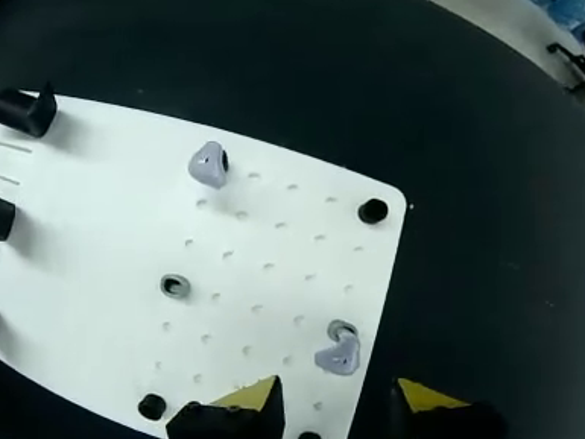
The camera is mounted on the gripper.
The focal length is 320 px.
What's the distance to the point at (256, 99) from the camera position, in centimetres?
17.4 centimetres
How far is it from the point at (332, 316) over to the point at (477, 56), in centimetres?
23.7 centimetres
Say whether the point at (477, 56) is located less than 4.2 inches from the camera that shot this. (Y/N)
N
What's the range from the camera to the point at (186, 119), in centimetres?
16.6 centimetres
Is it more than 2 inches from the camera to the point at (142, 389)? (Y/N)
Y
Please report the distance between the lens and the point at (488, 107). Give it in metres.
0.200 metres
